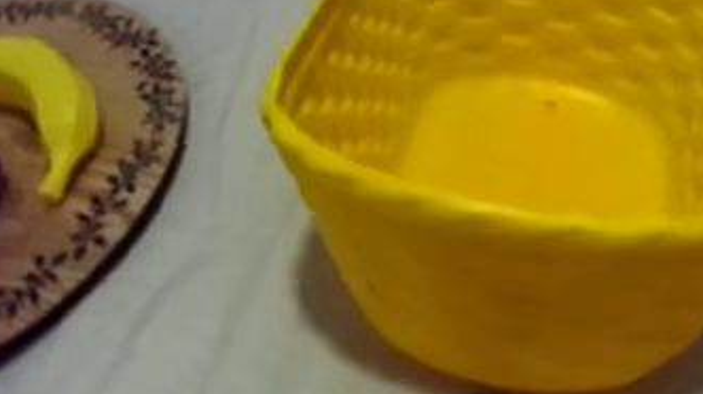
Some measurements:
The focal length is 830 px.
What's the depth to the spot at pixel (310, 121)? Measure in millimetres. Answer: approximately 293 mm
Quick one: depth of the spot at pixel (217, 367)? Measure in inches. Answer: approximately 12.0 in
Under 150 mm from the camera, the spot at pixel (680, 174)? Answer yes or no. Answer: no
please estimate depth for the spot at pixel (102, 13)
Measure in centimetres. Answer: approximately 47.0 cm
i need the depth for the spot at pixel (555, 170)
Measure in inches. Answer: approximately 14.8 in
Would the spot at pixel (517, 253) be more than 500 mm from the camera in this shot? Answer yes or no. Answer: no
